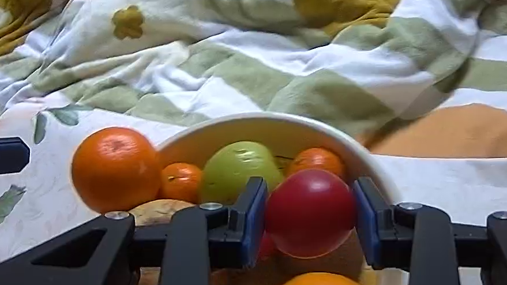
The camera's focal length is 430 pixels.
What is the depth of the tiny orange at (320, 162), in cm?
25.3
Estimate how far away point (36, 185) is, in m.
0.308
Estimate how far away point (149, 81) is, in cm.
62.6
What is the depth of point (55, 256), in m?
0.071
